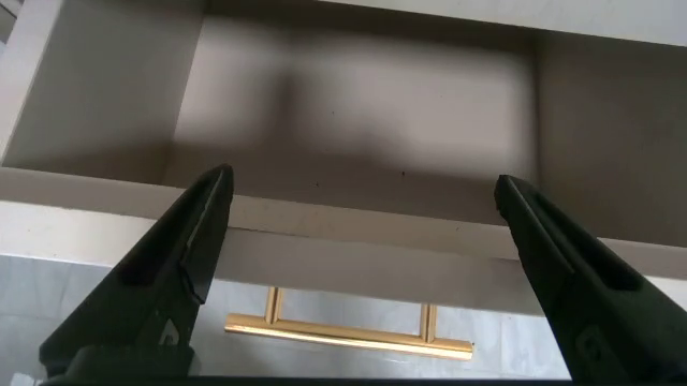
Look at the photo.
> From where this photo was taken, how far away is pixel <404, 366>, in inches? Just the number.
24.2
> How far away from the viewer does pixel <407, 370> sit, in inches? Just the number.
23.8
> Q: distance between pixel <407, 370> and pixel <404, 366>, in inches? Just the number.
0.4
